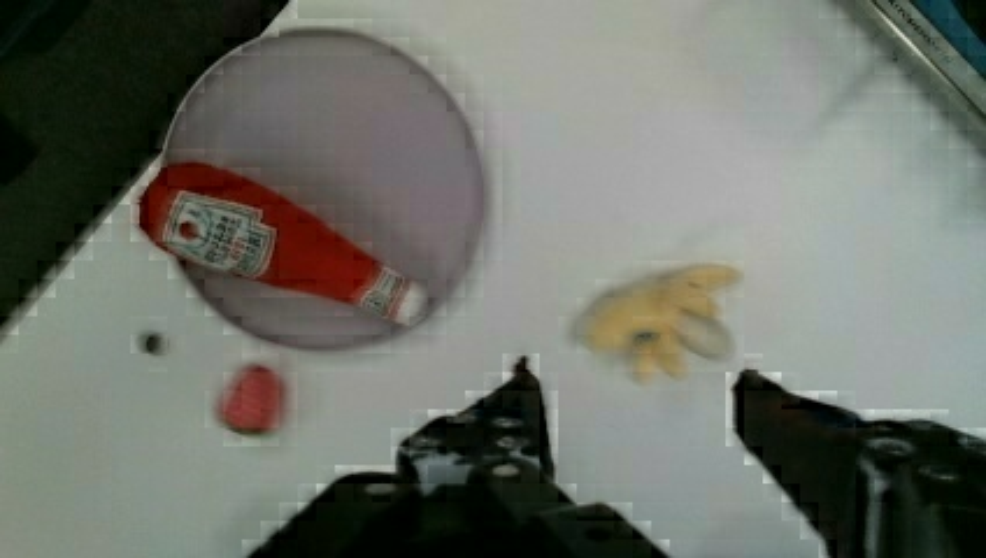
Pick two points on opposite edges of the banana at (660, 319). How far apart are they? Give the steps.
Actual size: about 8.3 cm
Endpoints: (648, 274), (676, 375)
Apparent size = sqrt((676 - 648)^2 + (375 - 274)^2) = 105 px
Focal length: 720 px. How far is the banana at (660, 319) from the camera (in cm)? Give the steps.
Distance = focal length * actual size / apparent size = 720 * 8.3 / 105 = 56.9 cm
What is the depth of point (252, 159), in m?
0.562
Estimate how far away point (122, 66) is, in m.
1.301
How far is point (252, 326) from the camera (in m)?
0.556
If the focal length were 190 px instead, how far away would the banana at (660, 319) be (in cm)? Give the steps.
Distance = focal length * actual size / apparent size = 190 * 8.3 / 105 = 15.0 cm
